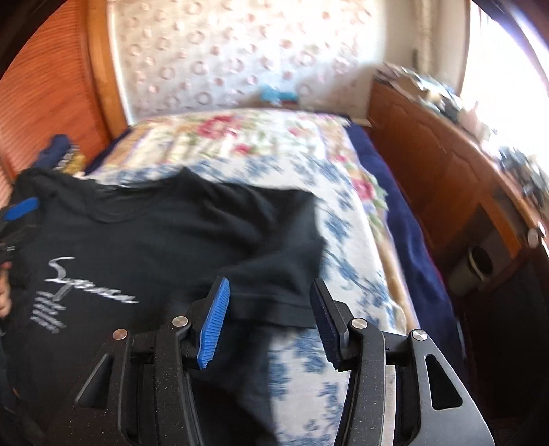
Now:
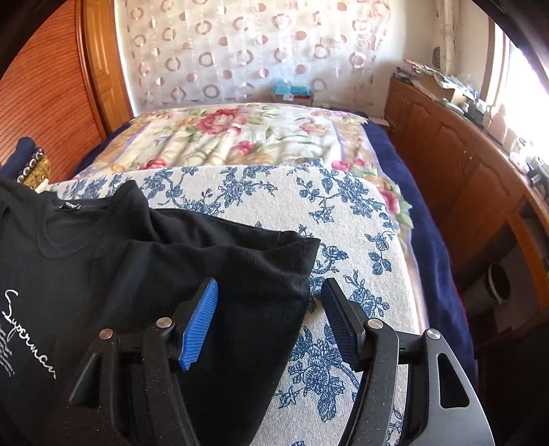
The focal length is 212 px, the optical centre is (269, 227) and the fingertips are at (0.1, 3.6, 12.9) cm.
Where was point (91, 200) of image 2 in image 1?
[144, 182]
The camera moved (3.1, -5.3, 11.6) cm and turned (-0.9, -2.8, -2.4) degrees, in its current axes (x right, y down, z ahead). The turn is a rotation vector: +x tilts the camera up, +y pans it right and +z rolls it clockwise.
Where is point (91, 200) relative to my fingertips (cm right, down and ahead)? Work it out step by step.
Match in image 1: (144, 182)
Lens distortion: too large to triangulate
Estimated depth ~ 16.5 cm
Right of the camera ~ -19.0 cm
Down from the camera ~ -2.8 cm
Offset = (right, down, depth) - fingertips = (-19.0, -2.8, 16.5) - (0.1, 3.6, 12.9) = (-19.1, -6.4, 3.6) cm
Would the fingertips close on that exact spot? no
